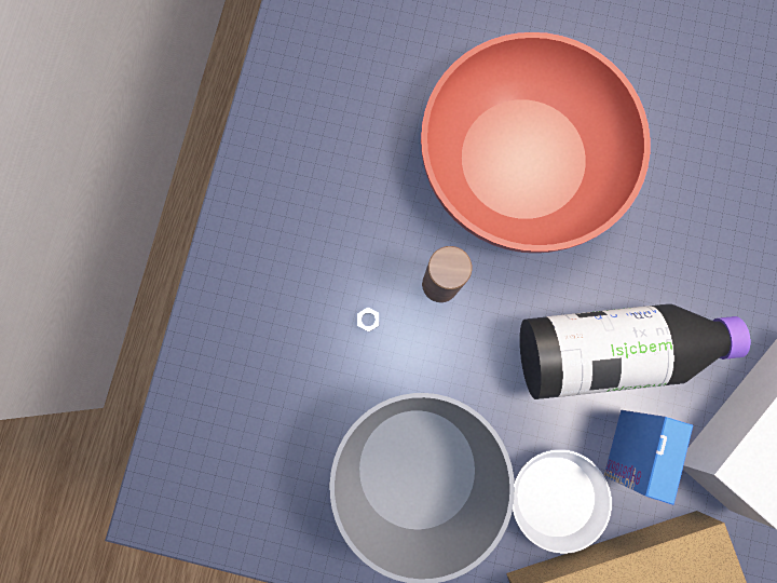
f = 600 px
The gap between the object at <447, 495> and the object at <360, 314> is 60 mm.
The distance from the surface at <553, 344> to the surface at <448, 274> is 87 mm.
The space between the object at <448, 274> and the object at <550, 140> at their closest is 23 mm.
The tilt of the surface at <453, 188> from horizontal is 36 degrees.
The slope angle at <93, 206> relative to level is 90 degrees.
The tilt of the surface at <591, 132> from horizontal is 29 degrees.
